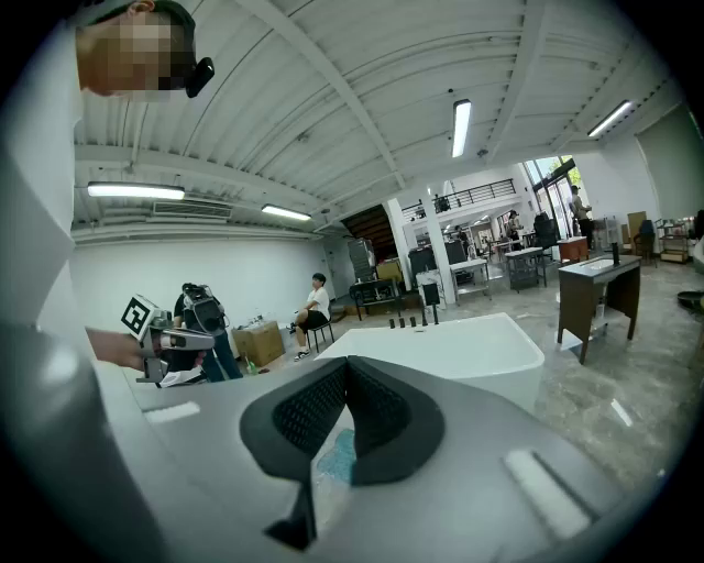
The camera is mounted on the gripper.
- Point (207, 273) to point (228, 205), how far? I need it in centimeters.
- Just about 134cm.
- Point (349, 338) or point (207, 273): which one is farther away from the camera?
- Probably point (207, 273).
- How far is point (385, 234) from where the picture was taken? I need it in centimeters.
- Its depth is about 488cm.
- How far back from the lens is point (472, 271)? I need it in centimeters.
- The camera is 287cm from point (472, 271).
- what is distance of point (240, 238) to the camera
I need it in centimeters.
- 319cm, roughly.
